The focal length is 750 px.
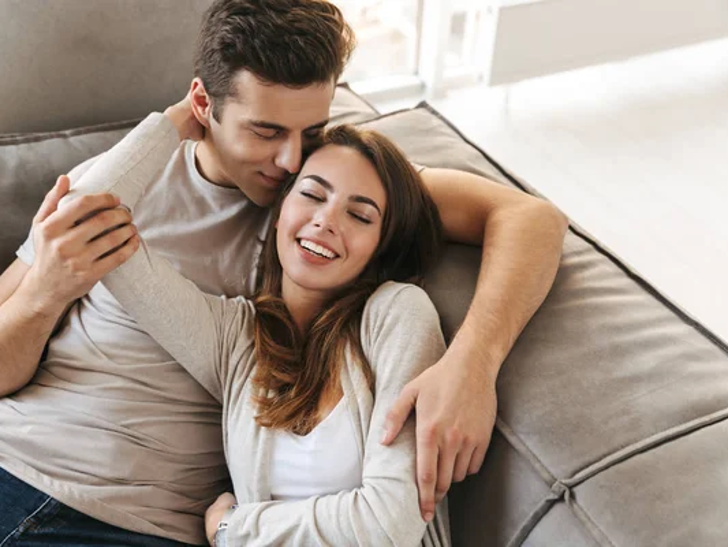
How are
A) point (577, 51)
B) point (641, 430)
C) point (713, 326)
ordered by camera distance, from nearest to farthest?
1. point (641, 430)
2. point (713, 326)
3. point (577, 51)

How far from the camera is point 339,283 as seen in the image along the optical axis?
1256mm

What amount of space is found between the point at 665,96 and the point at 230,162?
2443 millimetres

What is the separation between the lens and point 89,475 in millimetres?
1155

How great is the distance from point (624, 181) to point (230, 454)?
1.97 meters

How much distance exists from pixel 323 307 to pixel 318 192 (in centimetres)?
20

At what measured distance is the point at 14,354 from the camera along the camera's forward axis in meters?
1.19

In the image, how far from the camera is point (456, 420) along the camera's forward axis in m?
1.01

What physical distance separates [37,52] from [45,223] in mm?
702

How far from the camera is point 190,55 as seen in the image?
1.70m

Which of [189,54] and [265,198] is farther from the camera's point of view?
[189,54]

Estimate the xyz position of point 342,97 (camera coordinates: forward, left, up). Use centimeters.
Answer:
(184, 5, 43)

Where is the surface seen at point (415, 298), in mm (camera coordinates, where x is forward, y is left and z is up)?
(1173, -81, -40)

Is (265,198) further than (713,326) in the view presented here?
No

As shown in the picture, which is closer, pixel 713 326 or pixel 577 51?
pixel 713 326

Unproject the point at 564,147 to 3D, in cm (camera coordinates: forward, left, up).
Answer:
(285, -76, 48)

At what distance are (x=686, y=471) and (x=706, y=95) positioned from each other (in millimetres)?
2711

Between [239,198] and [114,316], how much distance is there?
326 mm

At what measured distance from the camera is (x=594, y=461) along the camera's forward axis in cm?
97

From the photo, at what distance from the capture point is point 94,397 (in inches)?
47.9

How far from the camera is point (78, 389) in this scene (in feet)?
4.01

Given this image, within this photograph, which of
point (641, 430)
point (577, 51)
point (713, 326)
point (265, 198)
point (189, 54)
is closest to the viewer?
point (641, 430)

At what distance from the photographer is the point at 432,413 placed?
3.30 feet
